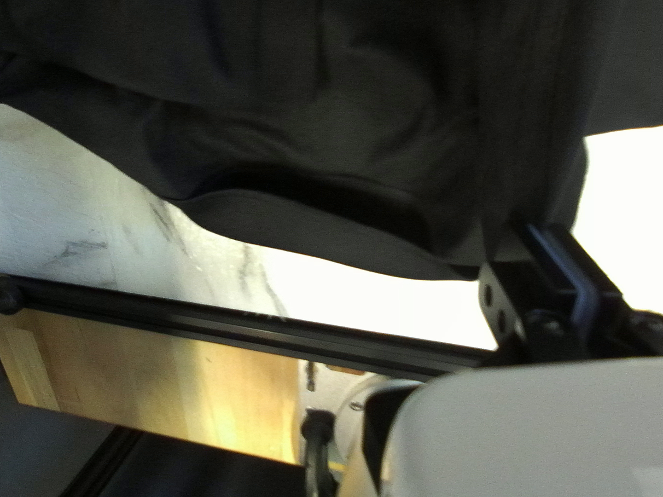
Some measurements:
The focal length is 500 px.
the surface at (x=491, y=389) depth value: 7.4 centimeters
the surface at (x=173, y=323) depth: 35.0 centimeters
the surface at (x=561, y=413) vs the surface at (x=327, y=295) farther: the surface at (x=327, y=295)
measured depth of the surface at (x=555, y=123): 14.9 centimeters
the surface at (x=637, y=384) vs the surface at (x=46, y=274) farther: the surface at (x=46, y=274)
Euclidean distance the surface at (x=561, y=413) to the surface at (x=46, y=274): 38.6 centimeters
